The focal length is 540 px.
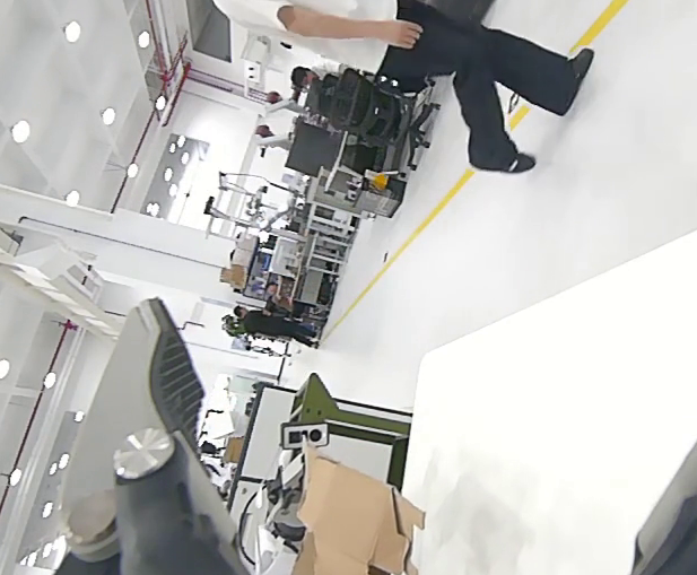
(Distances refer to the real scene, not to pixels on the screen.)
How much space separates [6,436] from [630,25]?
7.280 meters

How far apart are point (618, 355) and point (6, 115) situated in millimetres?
6413

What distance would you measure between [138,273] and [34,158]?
180.5 centimetres

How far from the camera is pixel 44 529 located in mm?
6574

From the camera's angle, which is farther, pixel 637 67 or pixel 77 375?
pixel 77 375

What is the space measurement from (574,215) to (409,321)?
60.81 inches

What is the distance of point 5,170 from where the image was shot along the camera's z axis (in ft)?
18.994

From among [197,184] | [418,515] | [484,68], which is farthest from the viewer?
[197,184]

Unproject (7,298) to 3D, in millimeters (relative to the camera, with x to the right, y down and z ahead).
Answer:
(-3525, 112, 6391)

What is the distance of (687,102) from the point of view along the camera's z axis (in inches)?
47.62

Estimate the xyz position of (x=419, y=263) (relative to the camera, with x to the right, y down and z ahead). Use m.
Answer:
(0.417, -0.137, 3.151)

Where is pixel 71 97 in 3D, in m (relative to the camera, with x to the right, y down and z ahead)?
(-2.968, -2.061, 6.408)

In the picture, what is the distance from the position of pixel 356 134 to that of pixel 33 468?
18.210 ft

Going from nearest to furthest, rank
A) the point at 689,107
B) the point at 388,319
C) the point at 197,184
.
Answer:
the point at 689,107
the point at 388,319
the point at 197,184

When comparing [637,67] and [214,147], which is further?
[214,147]

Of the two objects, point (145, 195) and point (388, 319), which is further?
point (145, 195)

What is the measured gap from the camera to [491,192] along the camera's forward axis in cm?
233.1

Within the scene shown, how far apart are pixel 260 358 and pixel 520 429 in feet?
17.712

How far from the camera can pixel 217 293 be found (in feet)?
17.575

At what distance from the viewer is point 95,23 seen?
6.303 meters

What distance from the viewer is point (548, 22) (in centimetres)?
214.9

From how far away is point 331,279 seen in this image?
518.8cm

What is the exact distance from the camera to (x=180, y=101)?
6326 millimetres
